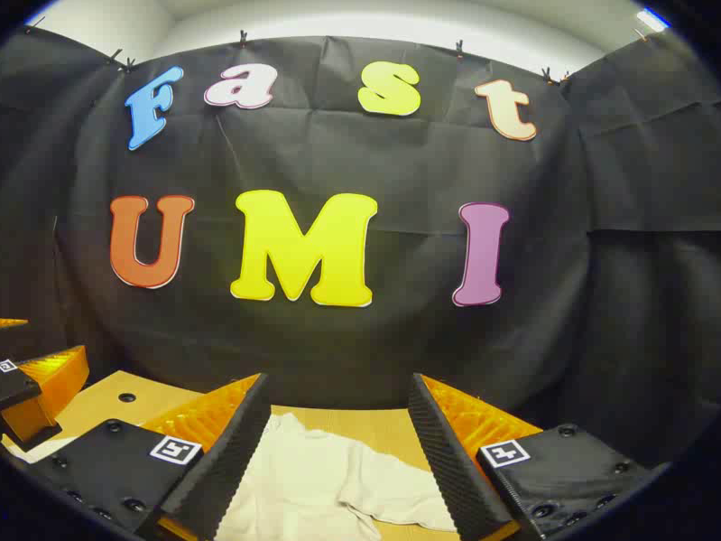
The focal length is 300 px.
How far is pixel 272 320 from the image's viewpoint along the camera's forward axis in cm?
78.4

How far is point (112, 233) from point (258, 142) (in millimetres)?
635

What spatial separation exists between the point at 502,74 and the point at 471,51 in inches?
8.44

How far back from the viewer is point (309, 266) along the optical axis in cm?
79.7

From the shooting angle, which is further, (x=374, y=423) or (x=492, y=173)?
(x=492, y=173)

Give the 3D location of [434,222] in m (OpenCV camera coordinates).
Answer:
(0.218, -0.157, 0.827)

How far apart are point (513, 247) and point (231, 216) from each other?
0.866 meters

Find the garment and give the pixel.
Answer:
(314,491)

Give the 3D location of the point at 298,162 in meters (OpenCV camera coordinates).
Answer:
(-0.185, -0.369, 0.810)

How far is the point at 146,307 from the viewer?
0.748 metres

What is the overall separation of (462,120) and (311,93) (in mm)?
546

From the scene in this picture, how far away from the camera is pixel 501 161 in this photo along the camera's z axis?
0.844 meters

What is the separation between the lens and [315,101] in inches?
33.20

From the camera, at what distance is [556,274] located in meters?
0.843

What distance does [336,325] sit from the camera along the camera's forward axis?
0.803m

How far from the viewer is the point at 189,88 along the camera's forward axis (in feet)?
2.550

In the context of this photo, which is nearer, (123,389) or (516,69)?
(123,389)
